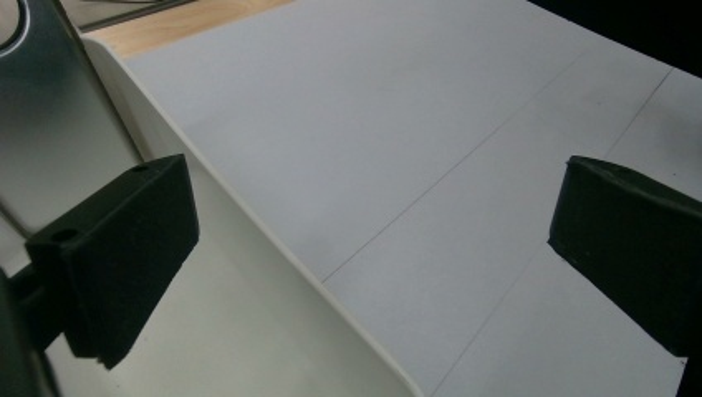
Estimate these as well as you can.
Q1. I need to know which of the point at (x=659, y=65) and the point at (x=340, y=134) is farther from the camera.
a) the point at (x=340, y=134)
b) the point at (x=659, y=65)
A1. b) the point at (x=659, y=65)

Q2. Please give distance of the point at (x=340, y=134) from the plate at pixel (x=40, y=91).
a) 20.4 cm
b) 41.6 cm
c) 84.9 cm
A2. a) 20.4 cm

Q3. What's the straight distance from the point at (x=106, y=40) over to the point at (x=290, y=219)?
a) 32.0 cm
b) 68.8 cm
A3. a) 32.0 cm

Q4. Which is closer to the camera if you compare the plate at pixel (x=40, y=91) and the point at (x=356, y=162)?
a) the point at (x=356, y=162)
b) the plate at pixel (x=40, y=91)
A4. b) the plate at pixel (x=40, y=91)

